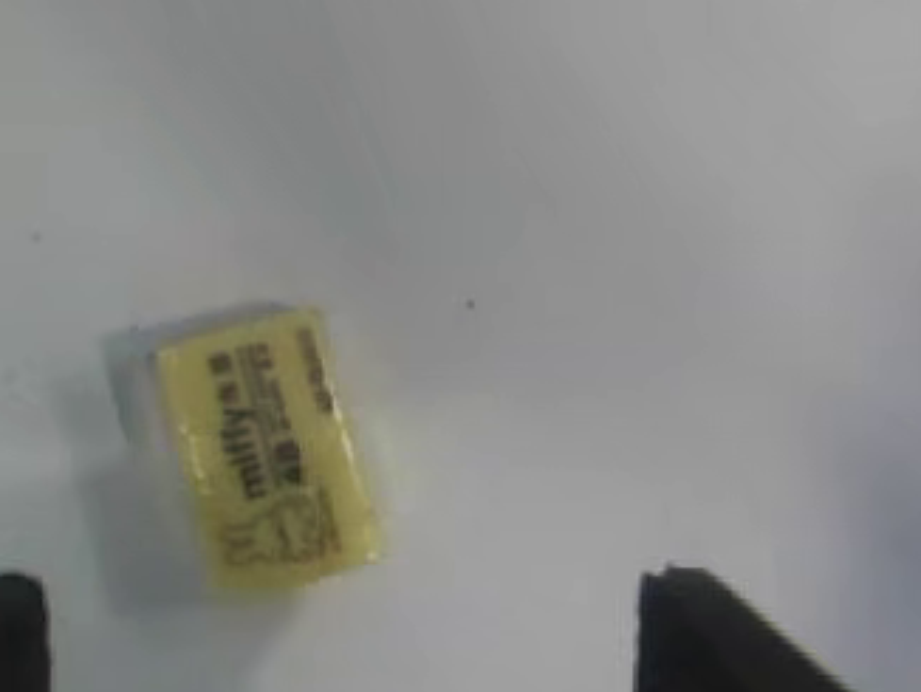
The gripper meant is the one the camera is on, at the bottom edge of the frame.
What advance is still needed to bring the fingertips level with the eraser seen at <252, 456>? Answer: 1.9 inches
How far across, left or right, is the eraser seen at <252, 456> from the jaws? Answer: 0.4 inches left
